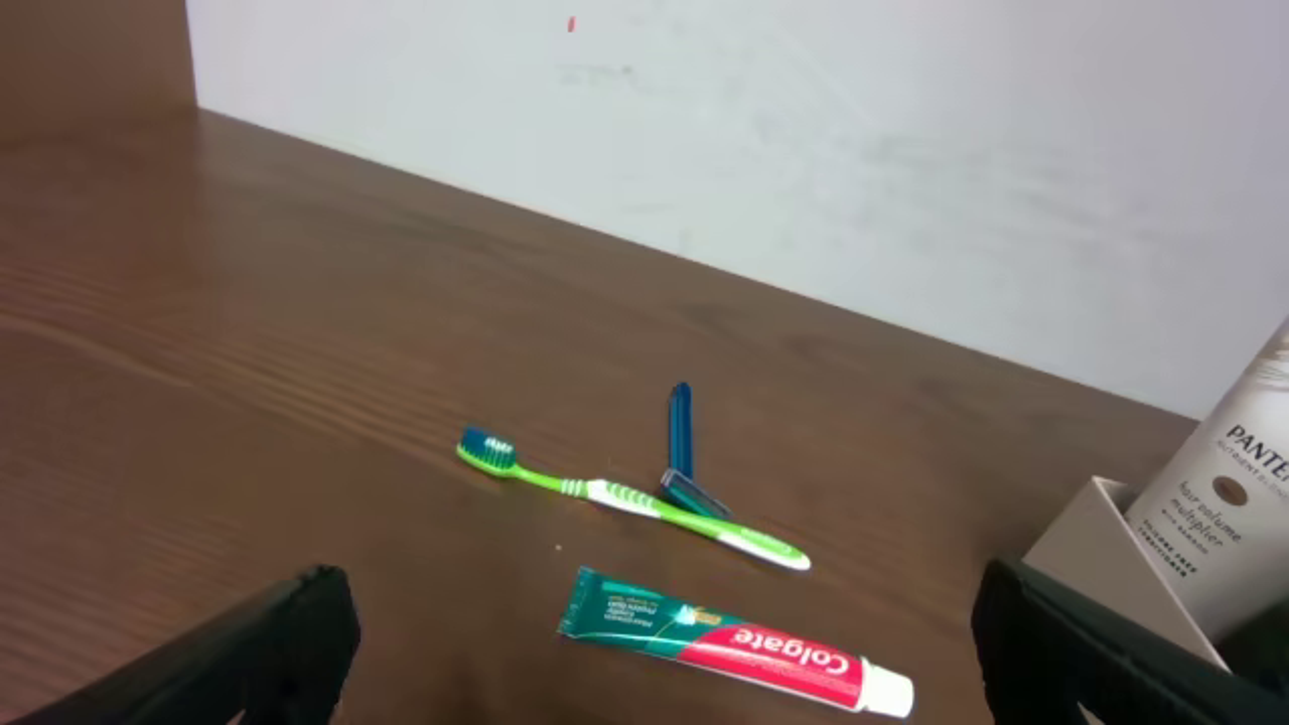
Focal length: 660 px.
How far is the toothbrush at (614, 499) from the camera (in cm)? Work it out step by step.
Physical size ≈ 18.4 cm
Opposite edges: (461, 443), (805, 569)
Size in the image = sqrt((805 - 461)^2 + (569 - 443)^2) = 366 px
Depth = focal length * physical size / size in the image = 660 * 18.4 / 366 = 33.2 cm
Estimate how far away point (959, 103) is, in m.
0.510
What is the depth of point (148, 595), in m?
0.237
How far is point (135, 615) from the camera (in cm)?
23.0
